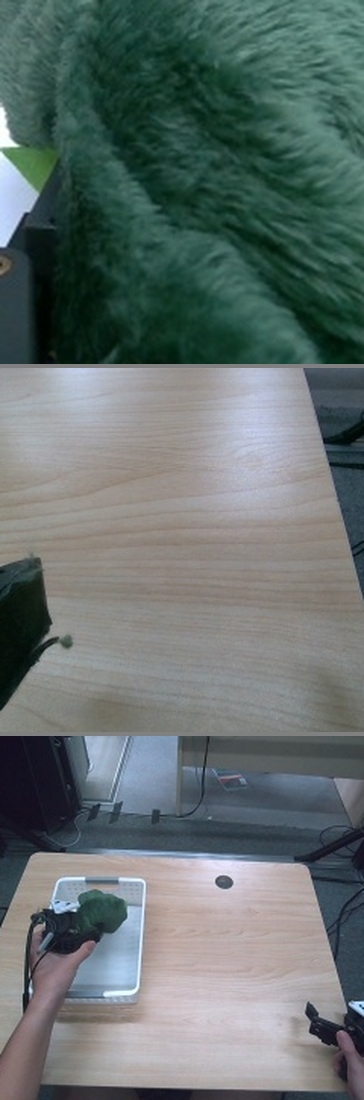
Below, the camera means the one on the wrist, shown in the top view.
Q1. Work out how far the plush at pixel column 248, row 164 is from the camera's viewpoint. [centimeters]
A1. 6.7 centimeters or so.

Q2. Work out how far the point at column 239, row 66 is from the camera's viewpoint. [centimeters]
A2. 7.0 centimeters or so.

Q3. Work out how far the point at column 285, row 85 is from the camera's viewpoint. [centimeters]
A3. 6.9 centimeters or so.

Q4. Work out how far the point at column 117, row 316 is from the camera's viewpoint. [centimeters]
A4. 6.8 centimeters or so.

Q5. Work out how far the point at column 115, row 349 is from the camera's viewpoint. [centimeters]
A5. 6.8 centimeters or so.

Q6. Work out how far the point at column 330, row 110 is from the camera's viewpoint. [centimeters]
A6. 7.0 centimeters or so.

